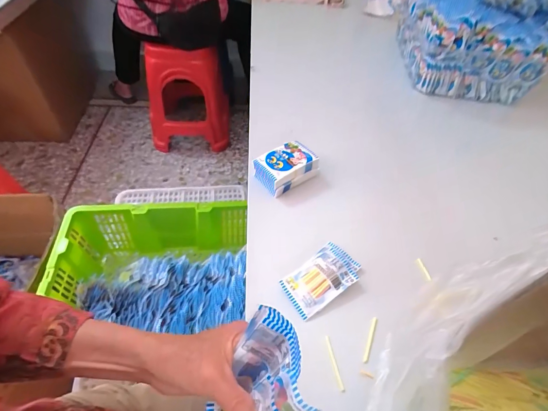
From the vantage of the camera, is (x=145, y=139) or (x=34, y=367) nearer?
(x=34, y=367)

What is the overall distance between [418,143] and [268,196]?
0.66 m

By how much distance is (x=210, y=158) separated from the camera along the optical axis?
4.977 ft

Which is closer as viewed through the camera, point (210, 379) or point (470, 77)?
point (210, 379)

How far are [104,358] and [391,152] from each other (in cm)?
108.2

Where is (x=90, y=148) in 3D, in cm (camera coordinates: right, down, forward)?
(-88.0, -27.2, 152.8)

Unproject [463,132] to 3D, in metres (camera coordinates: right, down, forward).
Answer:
(0.552, -0.213, 0.927)

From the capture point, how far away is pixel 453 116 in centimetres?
90.4

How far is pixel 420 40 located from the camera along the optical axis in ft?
2.70

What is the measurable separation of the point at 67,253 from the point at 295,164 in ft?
1.77

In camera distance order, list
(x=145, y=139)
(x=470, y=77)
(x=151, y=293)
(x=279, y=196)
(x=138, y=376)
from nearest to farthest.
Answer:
(x=138, y=376) → (x=279, y=196) → (x=151, y=293) → (x=470, y=77) → (x=145, y=139)

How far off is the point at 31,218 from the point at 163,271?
397mm

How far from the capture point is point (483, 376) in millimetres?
376

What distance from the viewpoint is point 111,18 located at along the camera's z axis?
4.629 ft

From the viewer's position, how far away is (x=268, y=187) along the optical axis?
0.58 m

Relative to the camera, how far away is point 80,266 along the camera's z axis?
741 millimetres

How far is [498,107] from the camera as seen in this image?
2.803 ft

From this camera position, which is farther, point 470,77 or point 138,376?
point 470,77

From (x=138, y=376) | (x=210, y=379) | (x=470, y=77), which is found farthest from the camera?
(x=470, y=77)

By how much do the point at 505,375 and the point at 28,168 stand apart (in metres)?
1.74

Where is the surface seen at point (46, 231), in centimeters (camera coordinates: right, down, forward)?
(-62.2, 7.2, 87.0)

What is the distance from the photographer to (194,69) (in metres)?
1.20

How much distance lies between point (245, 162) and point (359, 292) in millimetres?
1158
